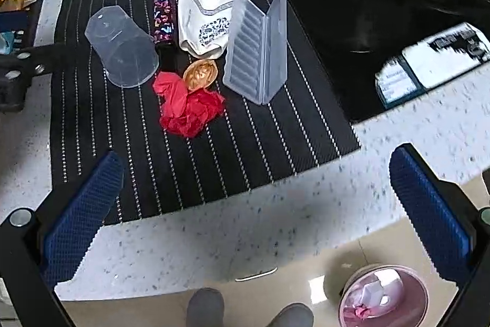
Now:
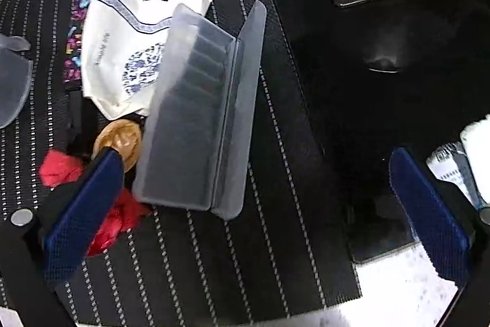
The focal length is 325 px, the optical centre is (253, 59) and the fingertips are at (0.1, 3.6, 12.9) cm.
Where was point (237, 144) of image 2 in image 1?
[276, 66]
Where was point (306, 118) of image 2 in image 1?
[314, 52]
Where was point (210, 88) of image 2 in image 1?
[255, 39]
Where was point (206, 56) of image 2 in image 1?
[251, 23]
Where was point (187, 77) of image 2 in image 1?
[243, 33]
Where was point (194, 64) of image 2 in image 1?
[245, 27]
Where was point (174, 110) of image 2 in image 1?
[238, 50]
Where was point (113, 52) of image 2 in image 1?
[193, 22]
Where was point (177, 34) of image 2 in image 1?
[237, 9]
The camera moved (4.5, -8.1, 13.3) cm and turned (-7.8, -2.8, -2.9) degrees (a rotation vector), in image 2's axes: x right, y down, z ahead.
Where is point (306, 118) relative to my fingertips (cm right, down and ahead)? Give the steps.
In image 1: (314, 52)
Lens distortion: small
Corrected for the turn = (314, 52) rotated by (7.8, 2.8, 2.9) degrees = (333, 11)
Shift in y = 11 - 118 = -107 px
Pixels from centre = 11 - 59 = -48 px
Depth = (focal length · move down - pixels from centre · move ahead) / shift = (325 · (-8.1) - (-48) · 13.3) / (-107) = (-2632.5 - (-638.4)) / (-107) = -1994.1 / (-107) = 18.6 cm
Right of the camera = (x - centre x) · depth / focal length = (306 - 253) · 18.6 / 325 = 3.0 cm
Down from the camera = (y - centre y) · depth / focal length = (118 - 59) · 18.6 / 325 = 3.4 cm
Offset = (right, down, depth) - fingertips = (3.0, 3.4, 18.6) - (0.1, 3.6, 12.9) = (2.9, -0.2, 5.7) cm
Between the fingers? no
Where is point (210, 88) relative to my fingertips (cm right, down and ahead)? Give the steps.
In image 1: (255, 39)
Lens distortion: small
Corrected for the turn = (255, 39) rotated by (7.8, 2.8, 2.9) degrees = (273, -6)
Shift in y = -6 - 88 = -94 px
Pixels from centre = -6 - 59 = -65 px
Depth = (focal length · move down - pixels from centre · move ahead) / shift = (325 · (-8.1) - (-65) · 13.3) / (-94) = (-2632.5 - (-864.5)) / (-94) = -1768 / (-94) = 18.8 cm
Right of the camera = (x - centre x) · depth / focal length = (210 - 253) · 18.8 / 325 = -2.5 cm
Down from the camera = (y - centre y) · depth / focal length = (88 - 59) · 18.8 / 325 = 1.7 cm
Offset = (right, down, depth) - fingertips = (-2.5, 1.7, 18.8) - (0.1, 3.6, 12.9) = (-2.6, -1.9, 5.9) cm
Between the fingers? no
